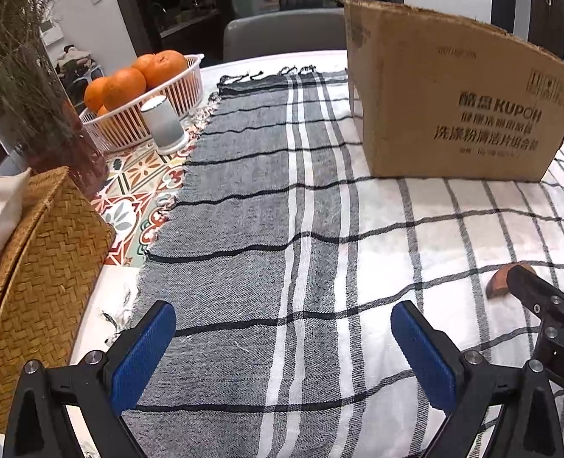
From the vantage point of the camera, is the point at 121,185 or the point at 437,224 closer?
the point at 437,224

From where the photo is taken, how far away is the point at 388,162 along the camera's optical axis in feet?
0.683

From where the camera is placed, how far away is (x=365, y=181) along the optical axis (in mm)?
227

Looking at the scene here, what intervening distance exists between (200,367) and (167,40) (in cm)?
204.6

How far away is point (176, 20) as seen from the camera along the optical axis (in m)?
2.096

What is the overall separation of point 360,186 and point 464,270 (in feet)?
0.380

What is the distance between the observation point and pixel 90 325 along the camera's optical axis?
0.581 feet

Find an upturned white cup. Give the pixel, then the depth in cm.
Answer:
[163,122], 28.6 cm

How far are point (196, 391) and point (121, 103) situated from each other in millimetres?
365

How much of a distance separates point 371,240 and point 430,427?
142 mm

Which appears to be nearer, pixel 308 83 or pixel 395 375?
pixel 395 375

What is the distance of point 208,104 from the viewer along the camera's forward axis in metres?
0.391

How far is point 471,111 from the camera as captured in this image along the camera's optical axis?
0.152 m

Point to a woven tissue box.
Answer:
[31,280]

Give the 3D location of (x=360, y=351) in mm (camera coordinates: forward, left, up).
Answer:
(143, -49, -75)

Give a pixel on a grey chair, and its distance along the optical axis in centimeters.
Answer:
(281,32), 52.6 centimeters

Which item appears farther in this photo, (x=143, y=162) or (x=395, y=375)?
(x=143, y=162)

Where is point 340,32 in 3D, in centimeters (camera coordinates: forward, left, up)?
(50.8, -14.7, 49.5)

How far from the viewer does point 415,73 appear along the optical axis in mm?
140

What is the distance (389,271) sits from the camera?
172mm
